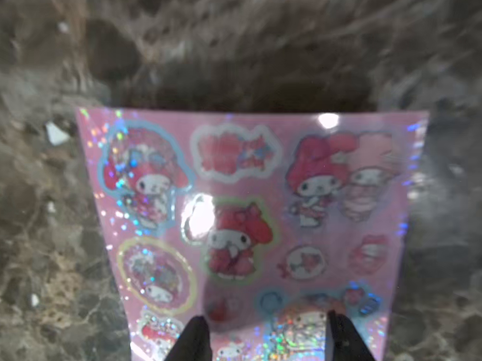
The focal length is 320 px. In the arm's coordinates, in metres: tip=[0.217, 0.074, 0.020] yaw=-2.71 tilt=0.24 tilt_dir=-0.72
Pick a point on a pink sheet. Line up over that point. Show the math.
Pink sheet: pixel (258, 197)
Spot straight below the gripper: (268, 312)
Gap right in the image ≈ -0.003 m
Gap up in the image ≈ 0.038 m
Image right, in the arm's axes = (cos(yaw), sin(yaw)) = (cos(-2.71), sin(-2.71)) = (-0.908, -0.418)
Image up, in the arm's axes = (-sin(yaw), cos(yaw)) = (0.418, -0.908)
Move = gap right × image right + gap up × image up = -0.003 × (-0.908, -0.418) + 0.038 × (0.418, -0.908) = (0.019, -0.033) m
Goal = tip + move = (0.217, 0.074) + (0.019, -0.033) = (0.236, 0.041) m
Distance to move = √(0.019² + (-0.033)²) = 0.038 m
Lined up to begin with (within 0.02 m)? 0.038 ≥ 0.02, so no
